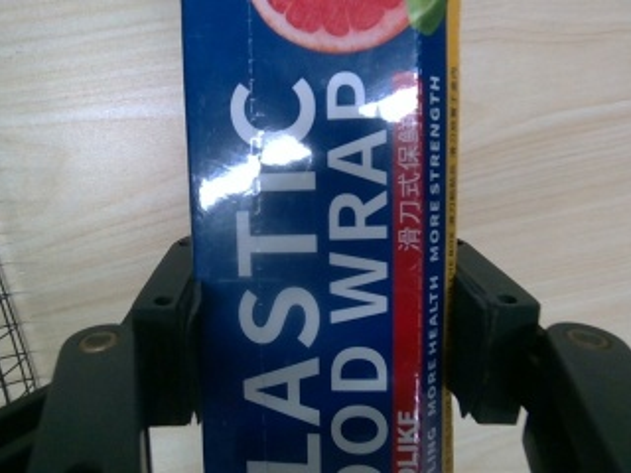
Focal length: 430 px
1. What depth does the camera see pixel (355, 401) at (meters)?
That's 0.080 meters.
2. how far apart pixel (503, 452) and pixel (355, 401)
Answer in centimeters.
Around 17.8 centimeters.
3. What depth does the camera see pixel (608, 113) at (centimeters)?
The camera is 19.8 centimeters from pixel (608, 113).
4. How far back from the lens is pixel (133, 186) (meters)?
Looks like 0.165 meters.
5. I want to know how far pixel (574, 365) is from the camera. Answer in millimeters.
That's 65 millimeters.
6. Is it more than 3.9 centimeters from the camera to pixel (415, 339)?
yep
